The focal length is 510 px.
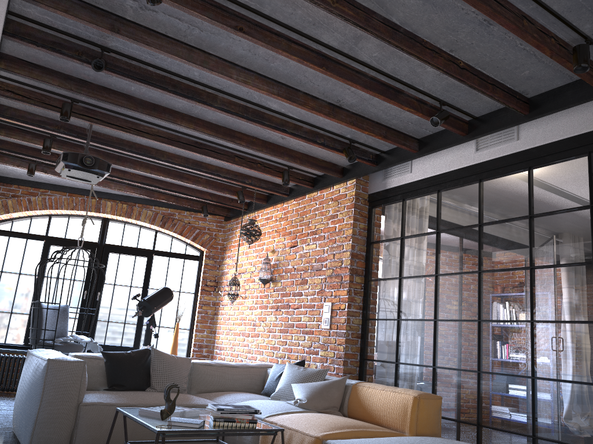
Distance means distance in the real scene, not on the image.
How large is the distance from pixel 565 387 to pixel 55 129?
4.63 meters

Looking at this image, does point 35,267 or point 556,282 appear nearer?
point 556,282

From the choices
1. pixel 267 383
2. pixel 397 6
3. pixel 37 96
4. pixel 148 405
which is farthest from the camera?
pixel 267 383

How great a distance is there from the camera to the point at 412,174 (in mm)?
4764

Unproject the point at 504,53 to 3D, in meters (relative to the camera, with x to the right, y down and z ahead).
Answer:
(1.27, -1.05, 3.14)

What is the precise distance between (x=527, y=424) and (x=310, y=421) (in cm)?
144

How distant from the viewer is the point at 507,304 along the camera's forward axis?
3720mm

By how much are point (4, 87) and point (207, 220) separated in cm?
373

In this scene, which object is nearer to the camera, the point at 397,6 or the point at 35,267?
the point at 397,6

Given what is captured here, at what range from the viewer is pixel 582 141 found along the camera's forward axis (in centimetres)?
347

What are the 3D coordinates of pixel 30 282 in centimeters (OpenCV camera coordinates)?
(-2084, 449, 4030)

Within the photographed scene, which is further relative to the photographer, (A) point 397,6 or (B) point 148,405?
(B) point 148,405

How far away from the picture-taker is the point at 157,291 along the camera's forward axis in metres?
6.41

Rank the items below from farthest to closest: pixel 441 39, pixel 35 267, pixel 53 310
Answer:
pixel 35 267 → pixel 53 310 → pixel 441 39

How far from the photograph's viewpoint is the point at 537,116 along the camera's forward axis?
11.6 ft

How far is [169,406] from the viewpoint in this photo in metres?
2.68

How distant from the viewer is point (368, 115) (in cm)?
413

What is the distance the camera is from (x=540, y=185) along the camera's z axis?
145 inches

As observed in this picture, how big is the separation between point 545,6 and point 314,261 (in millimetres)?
3389

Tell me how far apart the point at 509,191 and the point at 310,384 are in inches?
85.8

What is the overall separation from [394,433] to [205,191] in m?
4.13

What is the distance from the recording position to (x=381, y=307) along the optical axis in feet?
15.7

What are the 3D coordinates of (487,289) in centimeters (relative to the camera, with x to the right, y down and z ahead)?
(144, 49, 388)
